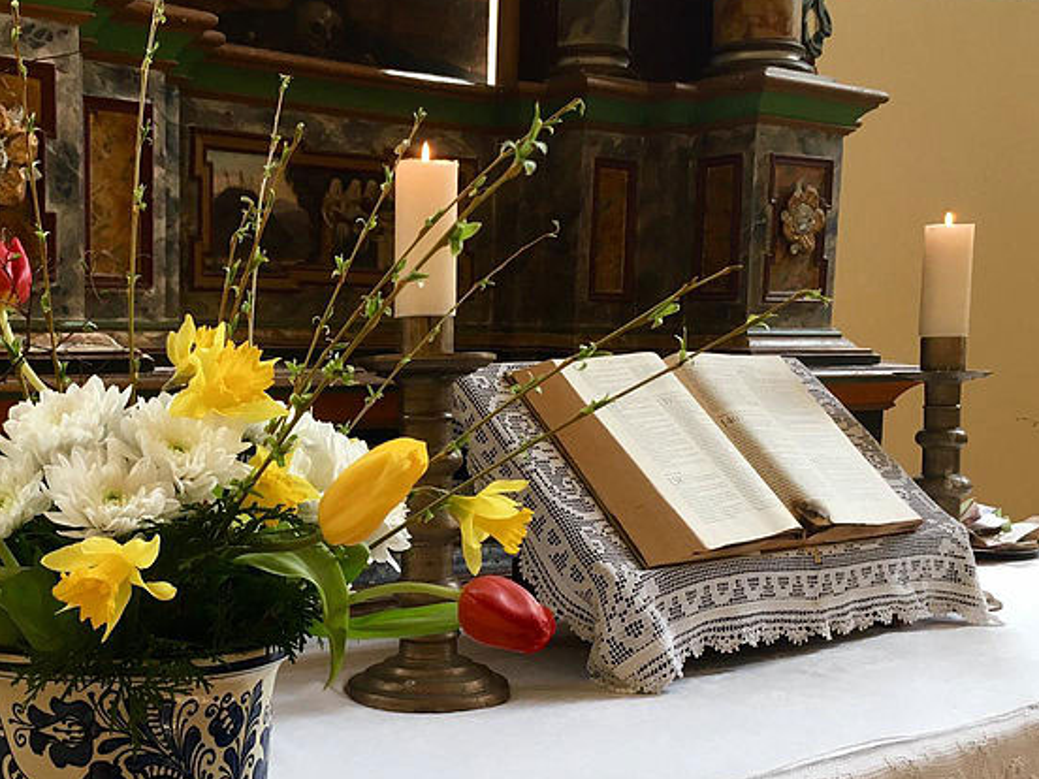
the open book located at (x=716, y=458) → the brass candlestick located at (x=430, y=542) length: 0.36m
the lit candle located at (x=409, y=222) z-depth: 1.77m
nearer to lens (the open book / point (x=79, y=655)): point (x=79, y=655)
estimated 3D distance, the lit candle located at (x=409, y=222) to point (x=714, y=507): 0.44m
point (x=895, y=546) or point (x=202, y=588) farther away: point (x=895, y=546)
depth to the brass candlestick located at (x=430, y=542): 1.83m
